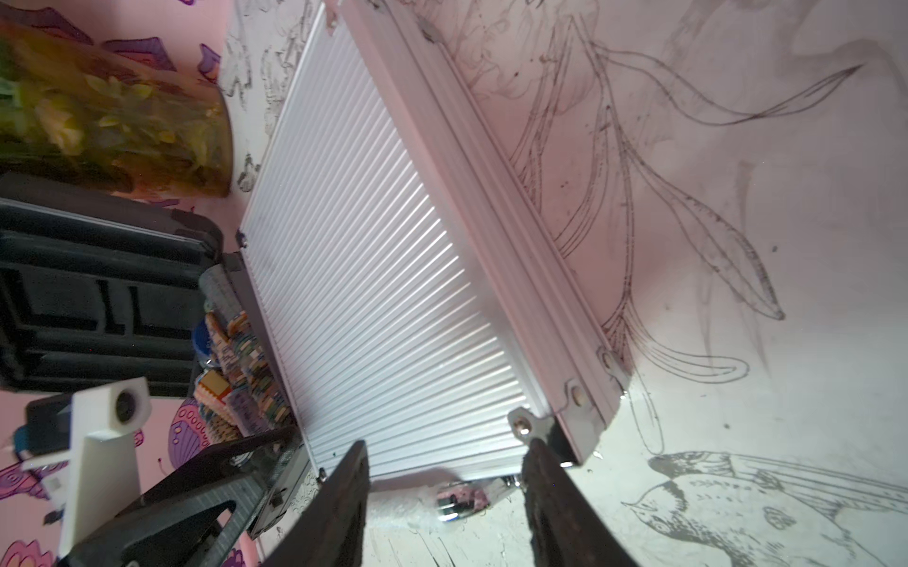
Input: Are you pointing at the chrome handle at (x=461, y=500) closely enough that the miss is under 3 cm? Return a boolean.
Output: false
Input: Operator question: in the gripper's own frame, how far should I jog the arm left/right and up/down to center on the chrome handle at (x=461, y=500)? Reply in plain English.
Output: Aligning the claw with the chrome handle at (x=461, y=500) in the gripper's frame takes 0.5 cm right and 4.1 cm down.
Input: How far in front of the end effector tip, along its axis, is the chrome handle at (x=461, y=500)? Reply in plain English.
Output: The forward offset of the chrome handle at (x=461, y=500) from the gripper's fingertips along the gripper's axis is 1.3 cm.
